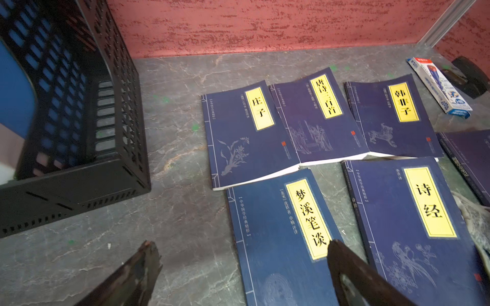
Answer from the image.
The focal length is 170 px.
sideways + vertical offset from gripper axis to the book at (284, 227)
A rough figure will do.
right: 6 centimeters and down: 10 centimeters
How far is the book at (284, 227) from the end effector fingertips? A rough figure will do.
15 centimeters
